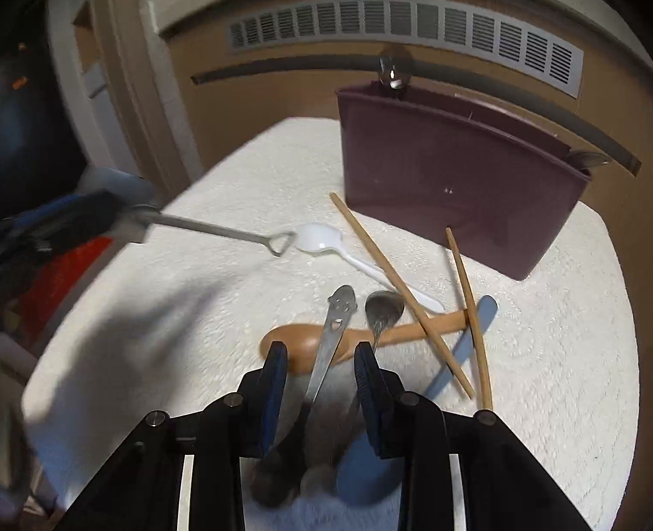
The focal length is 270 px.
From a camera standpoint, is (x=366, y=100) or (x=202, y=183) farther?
(x=202, y=183)

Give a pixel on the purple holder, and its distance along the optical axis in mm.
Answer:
[450,168], 154 mm

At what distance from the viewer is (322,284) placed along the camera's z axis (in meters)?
0.182

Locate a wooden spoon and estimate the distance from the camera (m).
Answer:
(365, 331), 0.152 m

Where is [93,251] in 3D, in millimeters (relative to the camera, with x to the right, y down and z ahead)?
(-1209, -94, 985)

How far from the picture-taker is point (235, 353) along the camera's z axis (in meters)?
0.152

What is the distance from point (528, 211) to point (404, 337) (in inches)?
4.71

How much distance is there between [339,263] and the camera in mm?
195

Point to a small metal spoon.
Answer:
(382,308)

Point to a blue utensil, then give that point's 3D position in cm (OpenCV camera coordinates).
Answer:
(486, 312), at (10.8, 3.0, 15.3)

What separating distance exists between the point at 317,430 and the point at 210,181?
0.291m

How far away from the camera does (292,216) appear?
0.232 meters

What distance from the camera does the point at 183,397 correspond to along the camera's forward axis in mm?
132

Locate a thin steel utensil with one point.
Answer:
(218, 234)

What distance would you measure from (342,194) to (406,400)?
8.30 inches

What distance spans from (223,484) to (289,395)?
0.093m

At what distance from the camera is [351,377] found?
139 mm

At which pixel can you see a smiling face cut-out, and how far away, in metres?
(336, 328), 0.153 metres

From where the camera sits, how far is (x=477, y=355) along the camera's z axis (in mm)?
131

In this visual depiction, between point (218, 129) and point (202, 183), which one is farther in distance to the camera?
point (218, 129)

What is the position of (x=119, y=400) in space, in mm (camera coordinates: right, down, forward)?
(-146, 93, 126)

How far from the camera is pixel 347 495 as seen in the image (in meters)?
0.082

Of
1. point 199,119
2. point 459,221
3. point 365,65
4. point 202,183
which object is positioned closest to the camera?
point 459,221
